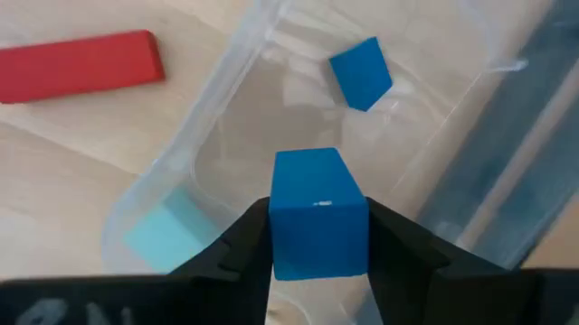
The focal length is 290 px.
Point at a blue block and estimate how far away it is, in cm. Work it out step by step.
Position in the image: (318, 203)
Edge pixels: (270, 217), (368, 209)
Size in pixels = √((368 − 270)² + (217 − 209)²) = 98 px
Real size ≈ 2.8 cm
Depth = focal length × real size / size in pixels = 290 × 2.8 / 98 = 8.3 cm
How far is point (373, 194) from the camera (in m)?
0.191
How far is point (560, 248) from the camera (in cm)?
19.2
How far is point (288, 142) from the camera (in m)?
0.175
